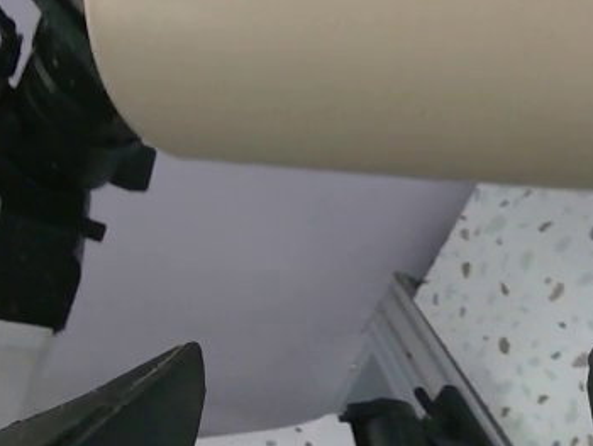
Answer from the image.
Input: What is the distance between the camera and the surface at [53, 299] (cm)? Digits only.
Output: 36.0
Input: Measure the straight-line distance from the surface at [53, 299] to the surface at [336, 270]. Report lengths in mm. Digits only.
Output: 490
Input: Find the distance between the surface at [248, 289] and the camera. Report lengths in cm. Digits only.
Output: 80.2
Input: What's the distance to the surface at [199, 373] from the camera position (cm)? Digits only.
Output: 15.1
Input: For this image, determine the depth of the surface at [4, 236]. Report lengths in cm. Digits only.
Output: 33.7
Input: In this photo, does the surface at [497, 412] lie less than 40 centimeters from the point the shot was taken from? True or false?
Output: false
